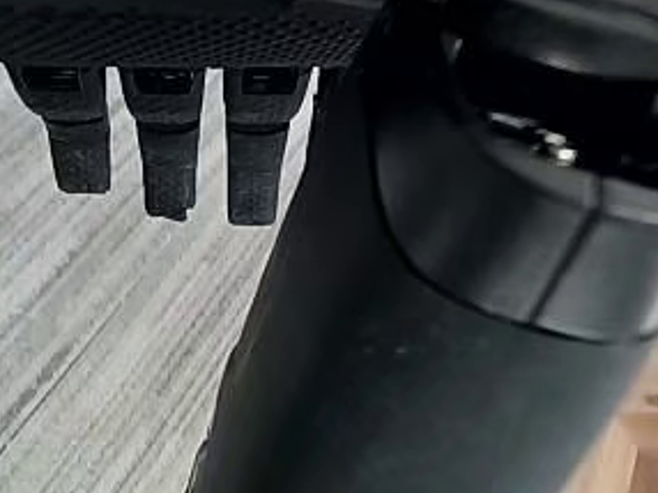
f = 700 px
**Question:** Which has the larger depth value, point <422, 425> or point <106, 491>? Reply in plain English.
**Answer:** Point <106, 491> is the farther one.

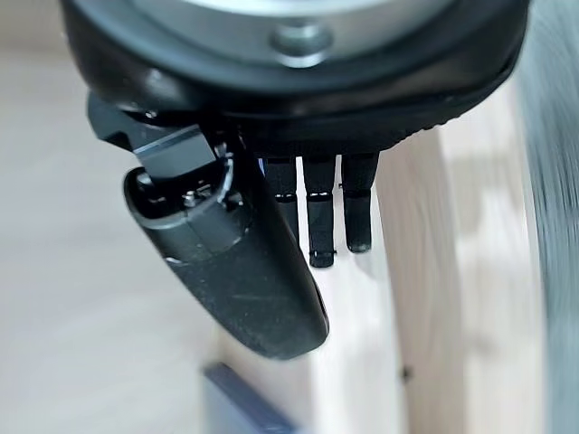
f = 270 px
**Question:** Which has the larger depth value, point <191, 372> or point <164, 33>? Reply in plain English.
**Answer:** Point <191, 372> is the farther one.

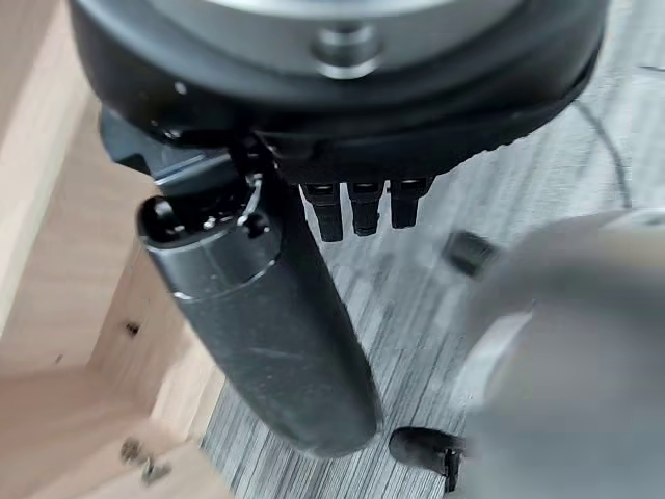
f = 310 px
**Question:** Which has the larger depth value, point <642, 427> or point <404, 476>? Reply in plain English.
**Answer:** Point <404, 476> is the farther one.

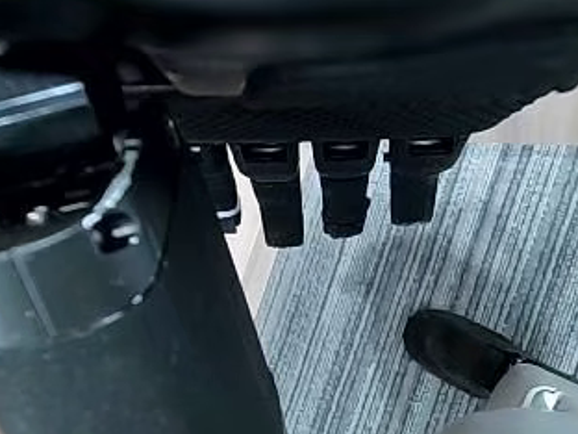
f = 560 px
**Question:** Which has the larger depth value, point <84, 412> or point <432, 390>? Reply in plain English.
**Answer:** Point <432, 390> is the farther one.

